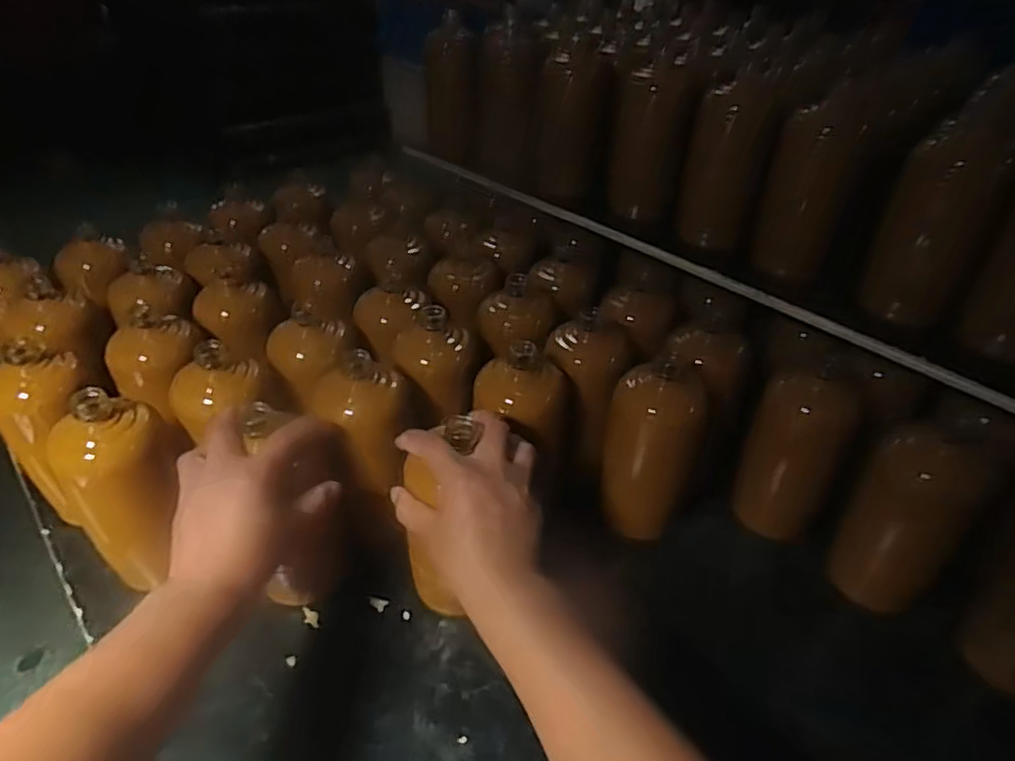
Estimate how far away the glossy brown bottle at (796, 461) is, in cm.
60.5
